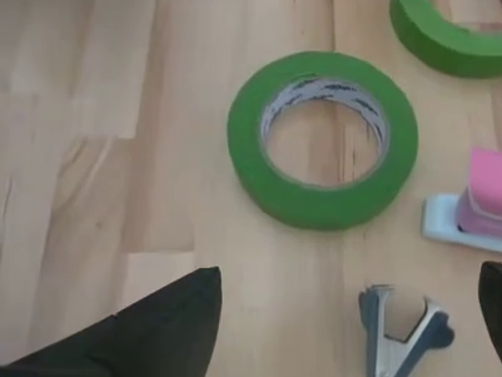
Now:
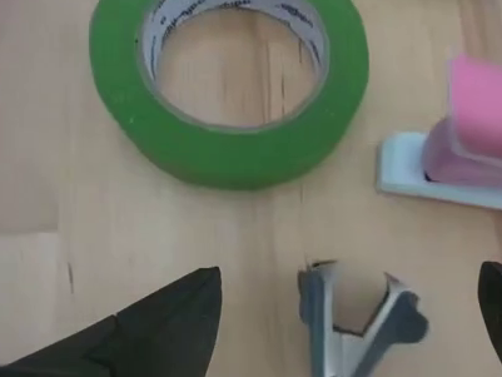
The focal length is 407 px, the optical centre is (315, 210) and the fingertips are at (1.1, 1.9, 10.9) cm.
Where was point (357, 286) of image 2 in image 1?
[404, 306]
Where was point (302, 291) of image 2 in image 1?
[361, 307]
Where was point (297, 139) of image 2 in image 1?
[364, 196]
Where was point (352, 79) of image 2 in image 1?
[405, 154]
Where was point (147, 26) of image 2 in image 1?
[264, 114]
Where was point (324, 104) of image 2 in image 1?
[384, 171]
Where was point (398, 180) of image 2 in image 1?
[438, 230]
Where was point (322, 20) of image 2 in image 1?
[385, 112]
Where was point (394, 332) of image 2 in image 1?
[429, 340]
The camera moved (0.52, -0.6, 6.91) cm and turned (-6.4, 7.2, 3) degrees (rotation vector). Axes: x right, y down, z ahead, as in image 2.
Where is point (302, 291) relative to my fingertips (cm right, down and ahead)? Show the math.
Match in image 1: (361, 307)
Lens distortion: small
With the camera's turn undone = (361, 307) rotated by (6.4, -7.2, -3) degrees = (313, 258)
Shift in y = 258 − 291 = -33 px
Pixels from centre = 258 − 210 = 48 px
Depth = (focal length × move down − pixels from centre × move ahead) / shift = (407 × (-0.6) − 48 × 6.91) / (-33) = (-244.2 − 331.68) / (-33) = -575.88 / (-33) = 17.5 cm
Right of the camera = (x − centre x) × depth / focal length = (302 − 315) × 17.5 / 407 = -0.6 cm
Down from the camera = (y − centre y) × depth / focal length = (291 − 210) × 17.5 / 407 = 3.5 cm
Offset = (right, down, depth) − fingertips = (-0.6, 3.5, 17.5) − (1.1, 1.9, 10.9) = (-1.7, 1.6, 6.6) cm
Between the fingers? no
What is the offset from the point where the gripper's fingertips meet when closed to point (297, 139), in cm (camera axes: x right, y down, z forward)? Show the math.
Match in image 1: (364, 196)
Lens distortion: small
With the camera's turn undone = (364, 196) rotated by (6.4, -7.2, -3) degrees = (311, 149)
Shift in x = 311 − 297 = 14 px
Pixels from centre = 311 − 315 = -4 px
Depth = (focal length × move right − pixels from centre × move ahead) / shift = (407 × 0.52 − (-4) × 6.91) / 14 = (211.64 − (-27.64)) / 14 = 239.28 / 14 = 17.1 cm
Right of the camera = (x − centre x) × depth / focal length = (297 − 315) × 17.1 / 407 = -0.8 cm
Down from the camera = (y − centre y) × depth / focal length = (139 − 210) × 17.1 / 407 = -3.0 cm
Offset = (right, down, depth) − fingertips = (-0.8, -3.0, 17.1) − (1.1, 1.9, 10.9) = (-1.9, -4.9, 6.2) cm
Between the fingers? no
